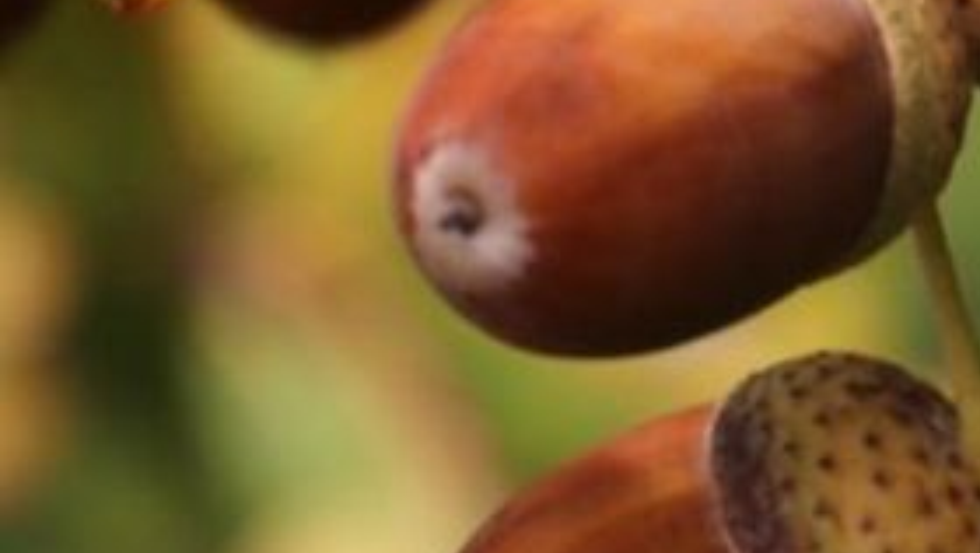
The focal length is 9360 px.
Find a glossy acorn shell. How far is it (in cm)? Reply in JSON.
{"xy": [649, 138], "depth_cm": 38.4}
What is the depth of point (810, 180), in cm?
38.6
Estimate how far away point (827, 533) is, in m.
0.396
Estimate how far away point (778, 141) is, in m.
0.386
